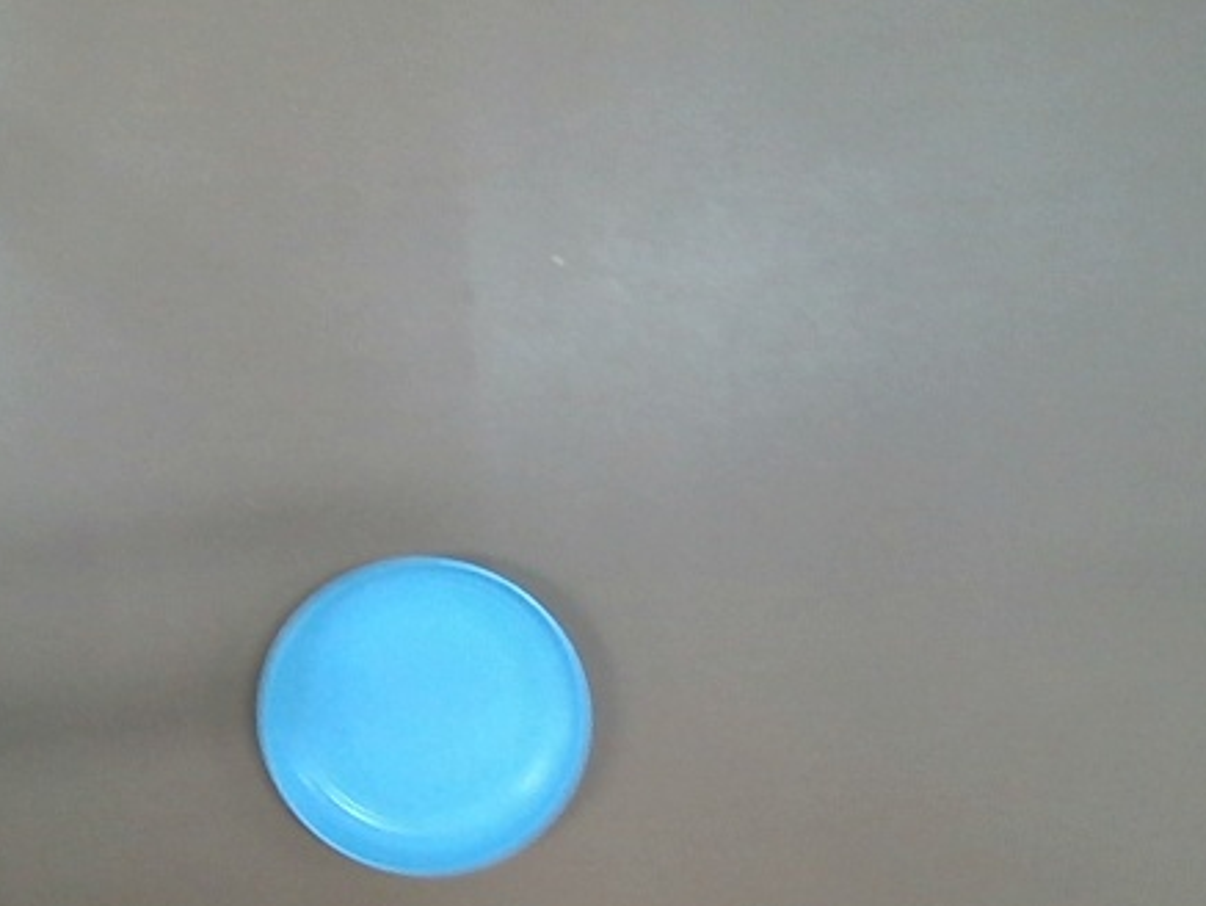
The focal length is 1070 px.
Tell me if the blue plate at (423, 689) would slide into a 350 millimetres opening without touching the sides. Return a boolean.
true
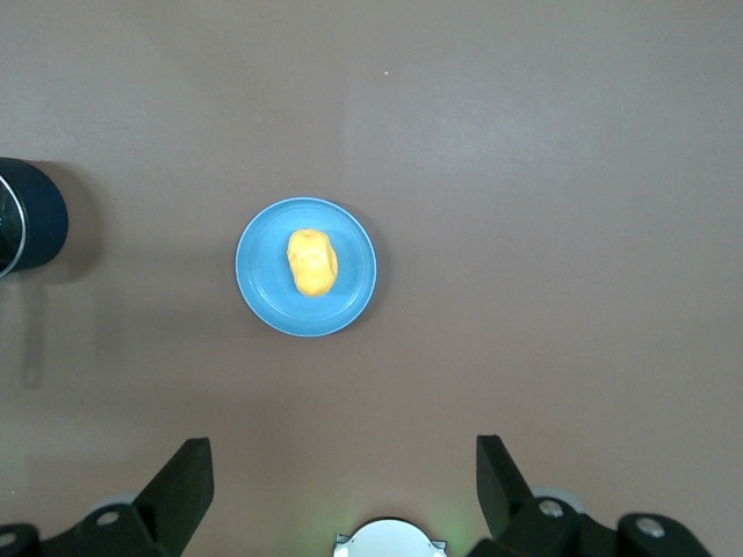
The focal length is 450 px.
Tell me if the yellow potato at (314, 260) would slide into a 30 millimetres opening without touching the sides. Return a boolean.
false
